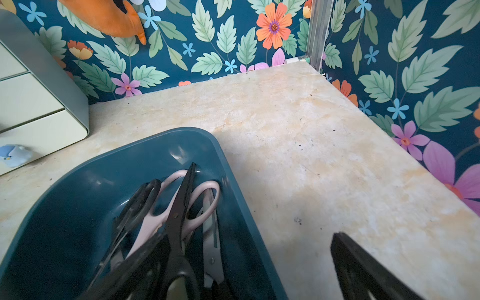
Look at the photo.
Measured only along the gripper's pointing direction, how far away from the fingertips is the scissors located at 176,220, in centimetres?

4.5 centimeters

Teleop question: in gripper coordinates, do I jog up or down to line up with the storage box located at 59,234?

down

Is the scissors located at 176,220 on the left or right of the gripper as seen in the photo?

left

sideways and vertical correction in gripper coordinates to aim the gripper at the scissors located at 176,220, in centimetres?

left 6.4 centimeters / down 3.6 centimeters

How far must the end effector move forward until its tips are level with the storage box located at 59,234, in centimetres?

3.6 centimeters

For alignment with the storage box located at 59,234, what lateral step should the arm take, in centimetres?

left 16.6 centimeters

